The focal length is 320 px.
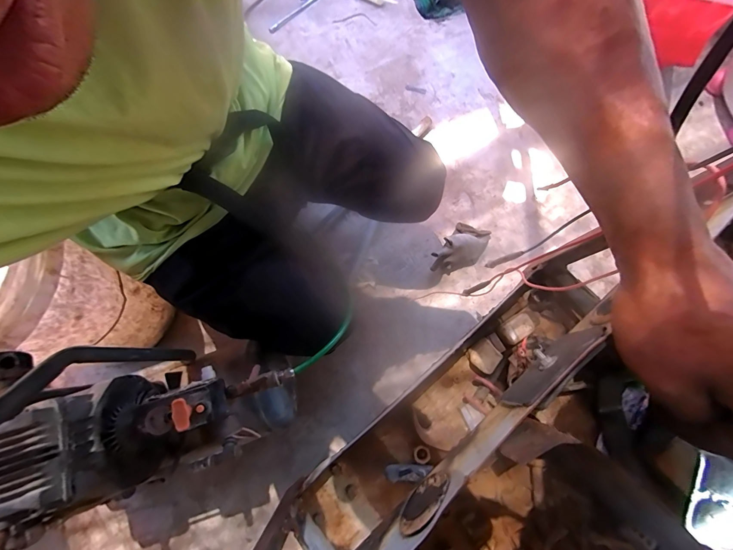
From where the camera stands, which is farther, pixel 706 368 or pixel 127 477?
pixel 127 477

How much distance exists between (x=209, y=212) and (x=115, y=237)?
123 millimetres

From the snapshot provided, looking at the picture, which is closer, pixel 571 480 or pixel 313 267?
pixel 571 480

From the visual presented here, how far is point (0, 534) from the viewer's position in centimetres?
28.3

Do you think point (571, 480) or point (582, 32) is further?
point (571, 480)

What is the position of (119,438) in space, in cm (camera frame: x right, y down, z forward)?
(-29.3, 19.4, 37.6)

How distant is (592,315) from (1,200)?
41.4 centimetres

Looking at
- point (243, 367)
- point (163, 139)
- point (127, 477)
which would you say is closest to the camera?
point (163, 139)

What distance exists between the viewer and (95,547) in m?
0.648

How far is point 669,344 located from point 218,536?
82.1 cm

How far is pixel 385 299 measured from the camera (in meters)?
0.759

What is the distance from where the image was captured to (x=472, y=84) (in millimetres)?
914

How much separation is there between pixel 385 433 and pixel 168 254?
47.6 centimetres

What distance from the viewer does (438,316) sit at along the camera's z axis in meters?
0.746

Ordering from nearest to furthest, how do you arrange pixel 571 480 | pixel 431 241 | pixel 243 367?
pixel 571 480 < pixel 243 367 < pixel 431 241

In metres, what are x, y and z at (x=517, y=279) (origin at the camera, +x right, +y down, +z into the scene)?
(0.356, 0.010, 0.750)

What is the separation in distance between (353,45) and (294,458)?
1.162 metres

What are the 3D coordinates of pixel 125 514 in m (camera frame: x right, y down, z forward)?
(-0.506, 0.502, 0.667)

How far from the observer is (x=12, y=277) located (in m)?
0.412

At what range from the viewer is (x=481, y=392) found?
23.45 inches

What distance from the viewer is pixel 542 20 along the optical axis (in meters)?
0.187

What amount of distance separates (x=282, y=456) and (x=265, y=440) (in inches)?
2.00

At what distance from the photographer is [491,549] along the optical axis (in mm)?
233
